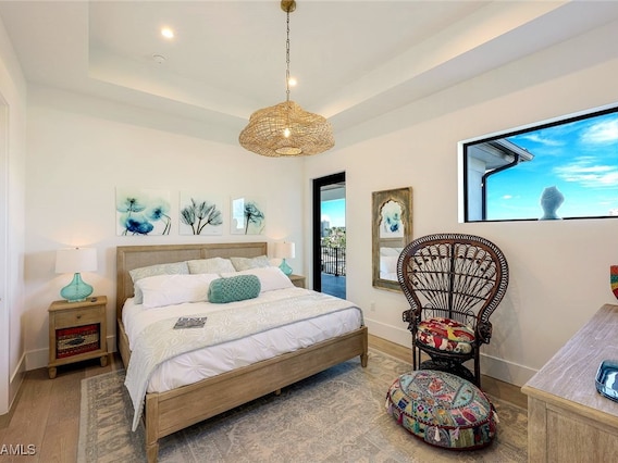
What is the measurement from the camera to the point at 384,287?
378cm

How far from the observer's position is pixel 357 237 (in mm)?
4191

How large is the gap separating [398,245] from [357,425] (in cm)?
214

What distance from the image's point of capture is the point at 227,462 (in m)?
1.75

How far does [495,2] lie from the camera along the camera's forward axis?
230cm

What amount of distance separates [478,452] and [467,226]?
1970 mm

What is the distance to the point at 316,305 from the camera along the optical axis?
9.26ft

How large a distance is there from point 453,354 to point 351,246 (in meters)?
2.18

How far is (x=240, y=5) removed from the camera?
2.35m

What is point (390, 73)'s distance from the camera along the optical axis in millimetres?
3133

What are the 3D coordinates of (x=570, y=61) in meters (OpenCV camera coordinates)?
(2.15, -1.40, 2.31)

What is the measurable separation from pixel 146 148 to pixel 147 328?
2451 millimetres

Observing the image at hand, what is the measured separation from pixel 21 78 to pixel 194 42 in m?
1.68

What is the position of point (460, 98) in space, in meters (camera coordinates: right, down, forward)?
(1.62, -1.42, 3.00)

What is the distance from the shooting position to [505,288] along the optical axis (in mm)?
2425

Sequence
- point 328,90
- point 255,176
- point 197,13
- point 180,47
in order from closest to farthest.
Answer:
point 197,13
point 180,47
point 328,90
point 255,176

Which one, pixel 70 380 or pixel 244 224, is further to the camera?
pixel 244 224

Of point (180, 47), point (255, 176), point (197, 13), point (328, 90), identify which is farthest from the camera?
point (255, 176)

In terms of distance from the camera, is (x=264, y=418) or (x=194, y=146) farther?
(x=194, y=146)

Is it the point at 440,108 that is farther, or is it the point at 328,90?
the point at 328,90

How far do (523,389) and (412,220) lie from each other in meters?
2.63

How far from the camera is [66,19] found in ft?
6.82

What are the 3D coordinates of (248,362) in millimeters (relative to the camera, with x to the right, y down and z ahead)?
(-459, 998, 2140)
